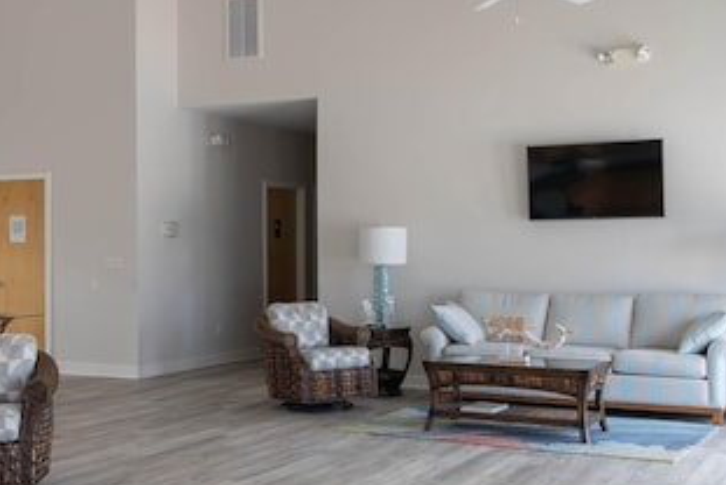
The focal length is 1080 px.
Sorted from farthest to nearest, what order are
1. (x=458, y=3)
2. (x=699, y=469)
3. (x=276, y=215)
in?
(x=276, y=215), (x=458, y=3), (x=699, y=469)

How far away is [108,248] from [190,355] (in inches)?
57.8

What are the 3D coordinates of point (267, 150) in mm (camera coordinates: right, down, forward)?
(-1071, -1026, 11993)

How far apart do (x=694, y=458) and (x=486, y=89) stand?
375cm

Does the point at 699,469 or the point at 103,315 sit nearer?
the point at 699,469

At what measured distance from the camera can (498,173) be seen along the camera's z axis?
30.3 feet

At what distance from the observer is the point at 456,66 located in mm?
9351

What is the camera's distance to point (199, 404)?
27.8 ft

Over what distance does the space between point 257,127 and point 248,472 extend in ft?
20.8

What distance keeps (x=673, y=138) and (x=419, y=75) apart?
2.13 metres

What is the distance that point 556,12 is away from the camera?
356 inches

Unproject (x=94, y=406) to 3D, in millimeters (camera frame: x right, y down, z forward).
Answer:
(-2102, 1294, 8248)

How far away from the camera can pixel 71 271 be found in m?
10.2

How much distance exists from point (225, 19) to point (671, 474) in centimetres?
606

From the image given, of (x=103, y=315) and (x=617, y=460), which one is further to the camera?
(x=103, y=315)

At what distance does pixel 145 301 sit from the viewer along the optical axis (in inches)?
396

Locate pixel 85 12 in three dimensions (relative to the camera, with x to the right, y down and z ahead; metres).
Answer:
(-2.66, -2.21, 10.15)

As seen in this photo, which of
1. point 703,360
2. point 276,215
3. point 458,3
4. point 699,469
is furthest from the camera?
point 276,215

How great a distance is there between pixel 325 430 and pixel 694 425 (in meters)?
2.53

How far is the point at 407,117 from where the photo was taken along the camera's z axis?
9515 millimetres

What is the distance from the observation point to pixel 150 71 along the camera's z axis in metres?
10.1

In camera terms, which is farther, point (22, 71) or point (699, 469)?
point (22, 71)

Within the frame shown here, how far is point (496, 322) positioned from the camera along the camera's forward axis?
26.6 feet
